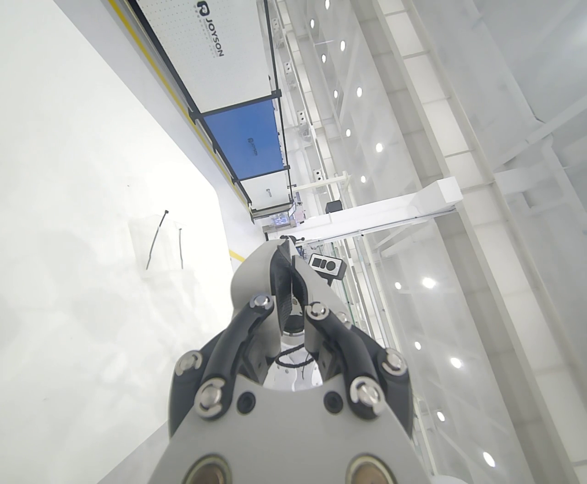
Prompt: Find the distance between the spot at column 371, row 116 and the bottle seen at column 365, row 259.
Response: Not found

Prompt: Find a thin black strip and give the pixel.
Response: column 181, row 249

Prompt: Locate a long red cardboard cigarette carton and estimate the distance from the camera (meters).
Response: Long red cardboard cigarette carton not found

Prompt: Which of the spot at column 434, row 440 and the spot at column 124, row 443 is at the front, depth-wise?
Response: The spot at column 124, row 443

